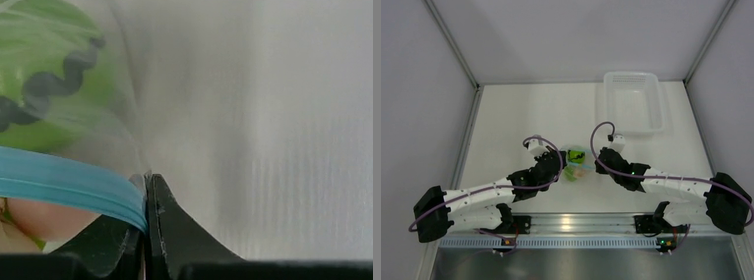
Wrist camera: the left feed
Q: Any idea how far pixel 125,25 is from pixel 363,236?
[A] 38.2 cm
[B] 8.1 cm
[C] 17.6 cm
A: [C] 17.6 cm
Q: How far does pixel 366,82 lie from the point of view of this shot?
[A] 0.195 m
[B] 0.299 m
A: [A] 0.195 m
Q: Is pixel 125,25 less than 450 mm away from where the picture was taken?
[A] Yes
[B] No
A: [A] Yes
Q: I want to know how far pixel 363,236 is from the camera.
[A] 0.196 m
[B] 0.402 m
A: [A] 0.196 m
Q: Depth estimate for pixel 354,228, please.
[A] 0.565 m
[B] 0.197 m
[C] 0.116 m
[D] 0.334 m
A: [B] 0.197 m
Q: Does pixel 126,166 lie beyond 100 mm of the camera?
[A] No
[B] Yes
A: [B] Yes
